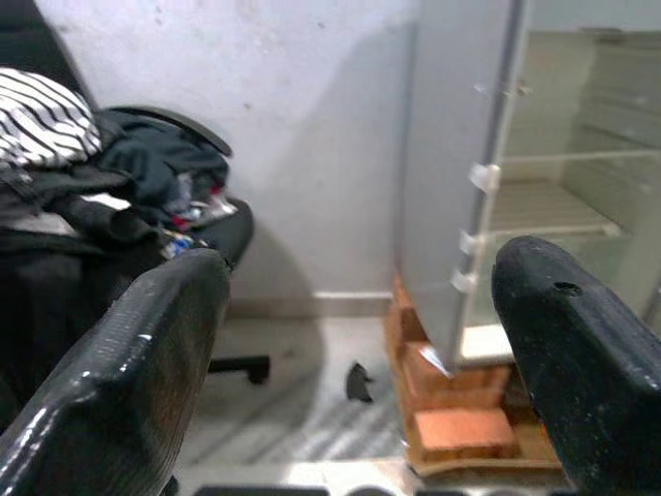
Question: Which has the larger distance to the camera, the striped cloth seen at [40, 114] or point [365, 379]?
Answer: Farther: point [365, 379]

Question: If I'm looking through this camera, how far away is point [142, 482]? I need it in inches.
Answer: 2.6 inches.

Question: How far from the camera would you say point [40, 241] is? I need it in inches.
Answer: Roughly 21.5 inches from the viewpoint.

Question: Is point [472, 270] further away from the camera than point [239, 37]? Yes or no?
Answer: No

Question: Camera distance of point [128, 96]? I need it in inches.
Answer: Depth: 38.9 inches.

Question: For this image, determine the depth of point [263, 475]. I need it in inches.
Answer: That's 34.7 inches.

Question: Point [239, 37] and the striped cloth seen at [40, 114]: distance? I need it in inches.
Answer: I get 17.8 inches.

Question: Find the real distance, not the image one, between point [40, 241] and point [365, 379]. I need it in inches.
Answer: roughly 32.0 inches

